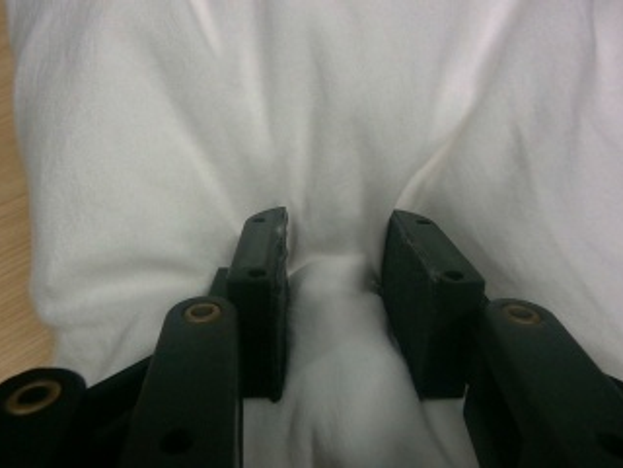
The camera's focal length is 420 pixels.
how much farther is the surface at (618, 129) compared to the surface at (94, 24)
4.1 centimeters.
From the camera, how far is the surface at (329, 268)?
12.0 centimeters.
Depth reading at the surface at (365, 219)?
12.2 centimeters.
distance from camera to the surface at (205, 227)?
11.4 centimeters.
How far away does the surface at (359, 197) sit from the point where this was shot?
12.2 centimeters.
